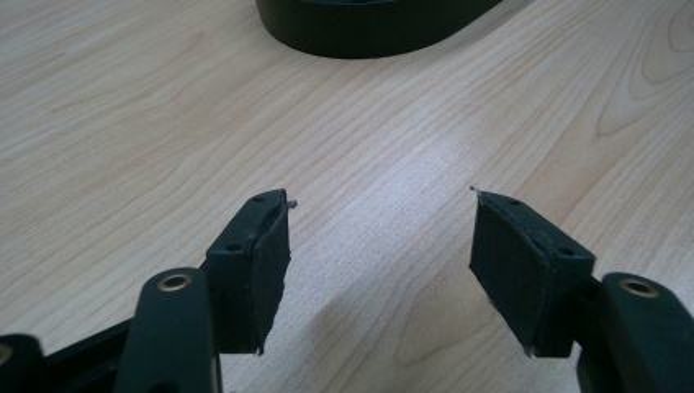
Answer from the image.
| the spot at (x=195, y=192) depth (from camera) | 15.7 centimetres. |
| 3D dist the spot at (x=195, y=192) to the spot at (x=71, y=30) | 19.7 centimetres. |
| the spot at (x=521, y=90) ↔ the spot at (x=64, y=28) distance | 30.7 centimetres. |
| range to the spot at (x=71, y=30) | 25.0 centimetres. |
| distance from camera to the spot at (x=323, y=298) | 12.5 centimetres. |
| the spot at (x=64, y=28) depth beyond the spot at (x=164, y=266) | 11.5 centimetres. |
| the spot at (x=552, y=295) depth | 6.9 centimetres. |
| depth of the spot at (x=521, y=90) | 17.2 centimetres. |
